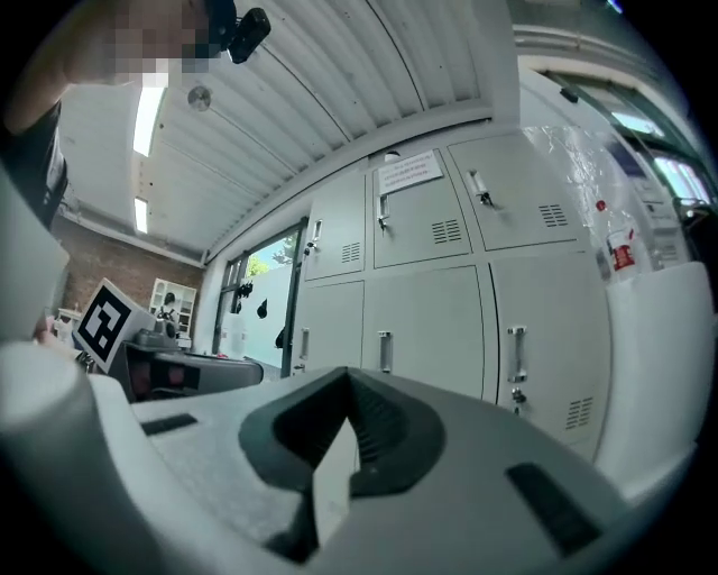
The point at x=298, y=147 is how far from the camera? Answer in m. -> 1.370 m
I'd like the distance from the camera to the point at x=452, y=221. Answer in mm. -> 387 mm
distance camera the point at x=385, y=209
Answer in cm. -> 51.4 cm
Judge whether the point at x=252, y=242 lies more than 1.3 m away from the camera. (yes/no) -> Yes
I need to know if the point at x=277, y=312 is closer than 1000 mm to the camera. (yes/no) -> No
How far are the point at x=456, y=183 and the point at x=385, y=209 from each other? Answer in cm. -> 22.9 cm
